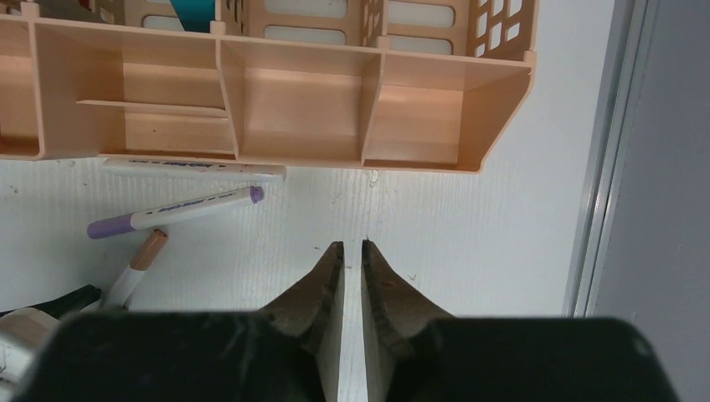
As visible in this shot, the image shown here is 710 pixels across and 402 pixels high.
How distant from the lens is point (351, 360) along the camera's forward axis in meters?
0.302

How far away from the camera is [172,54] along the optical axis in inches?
8.23

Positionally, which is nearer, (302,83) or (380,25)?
(380,25)

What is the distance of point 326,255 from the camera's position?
0.121m

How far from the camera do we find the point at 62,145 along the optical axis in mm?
181

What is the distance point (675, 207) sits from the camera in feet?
0.915

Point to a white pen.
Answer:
[193, 167]

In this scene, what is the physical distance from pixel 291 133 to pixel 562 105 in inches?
8.70

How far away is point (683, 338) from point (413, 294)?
0.321 m

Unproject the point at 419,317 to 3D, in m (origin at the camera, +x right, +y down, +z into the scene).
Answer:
(0.013, 0.023, 0.071)

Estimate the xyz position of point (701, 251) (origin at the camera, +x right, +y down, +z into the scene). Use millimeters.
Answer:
(258, 38, 263)

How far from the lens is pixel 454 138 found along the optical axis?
28.1cm

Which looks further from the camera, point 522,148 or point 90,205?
point 522,148

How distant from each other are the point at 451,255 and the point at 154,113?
0.247 meters

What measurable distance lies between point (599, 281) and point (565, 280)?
0.035 m

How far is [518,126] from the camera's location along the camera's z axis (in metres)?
0.291

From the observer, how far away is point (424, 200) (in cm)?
28.9
